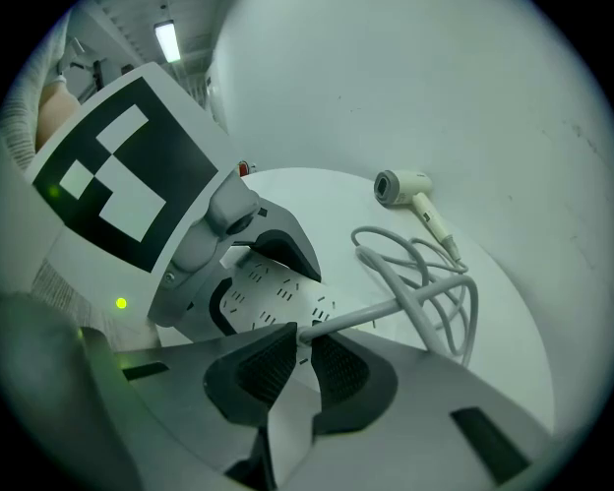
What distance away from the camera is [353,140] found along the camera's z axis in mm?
385

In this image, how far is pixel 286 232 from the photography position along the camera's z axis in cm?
13.4

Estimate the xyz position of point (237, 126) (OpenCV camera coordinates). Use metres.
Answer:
(-0.778, -1.345, 1.317)

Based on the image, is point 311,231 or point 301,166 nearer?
point 311,231

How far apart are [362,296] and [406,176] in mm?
253

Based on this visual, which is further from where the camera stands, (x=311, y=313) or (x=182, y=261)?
(x=311, y=313)

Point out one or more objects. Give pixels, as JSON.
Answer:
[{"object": "grey cord", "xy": [435, 278]}]

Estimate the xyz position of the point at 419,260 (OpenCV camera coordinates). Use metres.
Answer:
(0.175, 0.023, 0.197)

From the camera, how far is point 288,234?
5.34 inches

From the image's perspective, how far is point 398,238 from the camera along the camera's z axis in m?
0.228

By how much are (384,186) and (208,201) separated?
31.8cm

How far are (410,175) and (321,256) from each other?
0.252 metres

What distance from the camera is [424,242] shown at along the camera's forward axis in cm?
22.6

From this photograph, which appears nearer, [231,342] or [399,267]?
[231,342]

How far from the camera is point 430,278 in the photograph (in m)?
0.183

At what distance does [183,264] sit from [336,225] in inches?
9.22

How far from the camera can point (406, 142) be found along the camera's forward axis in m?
0.265

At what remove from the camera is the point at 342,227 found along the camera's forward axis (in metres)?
0.257
